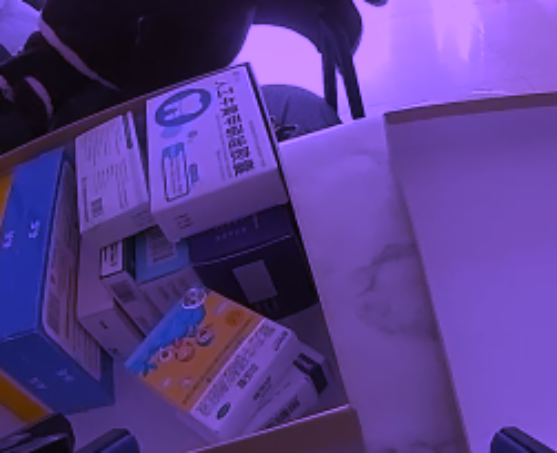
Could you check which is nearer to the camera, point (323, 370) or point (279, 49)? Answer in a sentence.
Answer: That would be point (323, 370).
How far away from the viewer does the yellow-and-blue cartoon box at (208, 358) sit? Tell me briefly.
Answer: Around 29.1 centimeters.
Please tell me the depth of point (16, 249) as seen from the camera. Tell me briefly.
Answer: Looks like 34.9 centimeters.
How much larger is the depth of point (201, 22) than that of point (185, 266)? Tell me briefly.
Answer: Approximately 55.1 centimeters.
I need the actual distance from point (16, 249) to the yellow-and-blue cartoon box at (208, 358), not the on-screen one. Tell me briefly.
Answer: About 16.6 centimeters.
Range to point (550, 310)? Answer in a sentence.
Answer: It's roughly 34.2 centimeters from the lens.
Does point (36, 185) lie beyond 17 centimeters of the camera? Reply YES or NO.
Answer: YES
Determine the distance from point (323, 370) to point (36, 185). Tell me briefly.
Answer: Around 25.6 centimeters, point to point.
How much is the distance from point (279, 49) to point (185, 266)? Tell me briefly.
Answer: Straight line: 191.2 centimeters.
